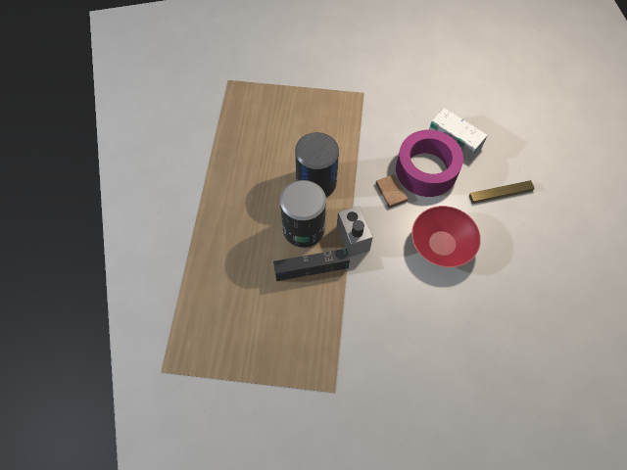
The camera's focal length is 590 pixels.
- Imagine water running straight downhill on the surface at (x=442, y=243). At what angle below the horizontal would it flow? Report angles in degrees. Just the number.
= 0
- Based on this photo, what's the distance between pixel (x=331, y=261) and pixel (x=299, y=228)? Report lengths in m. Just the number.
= 0.08
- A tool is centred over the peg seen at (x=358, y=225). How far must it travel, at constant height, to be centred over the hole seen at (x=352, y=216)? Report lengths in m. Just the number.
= 0.03
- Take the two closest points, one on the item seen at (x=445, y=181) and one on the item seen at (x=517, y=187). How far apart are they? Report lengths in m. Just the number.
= 0.03
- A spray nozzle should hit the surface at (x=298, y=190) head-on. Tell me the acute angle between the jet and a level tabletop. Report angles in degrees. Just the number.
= 90
